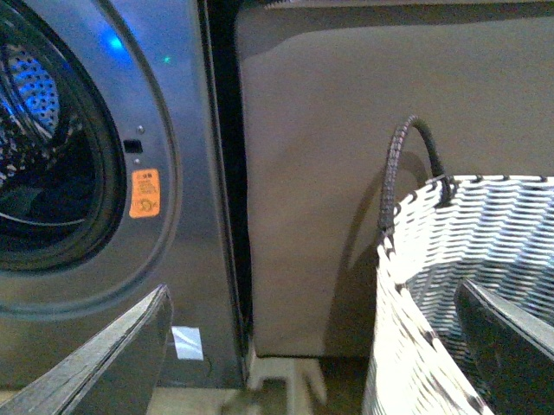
From the end effector fingertips to the machine at (x=105, y=286) it is 16in.
